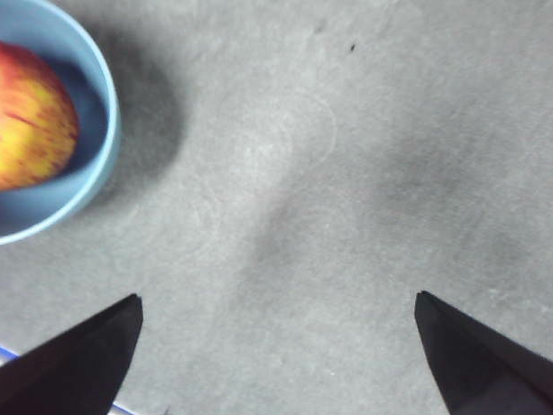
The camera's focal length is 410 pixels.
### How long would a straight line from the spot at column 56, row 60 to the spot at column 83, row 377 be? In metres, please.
0.203 m.

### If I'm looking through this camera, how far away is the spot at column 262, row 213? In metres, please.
0.248 m.

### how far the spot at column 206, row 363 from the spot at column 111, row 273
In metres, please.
0.075 m.

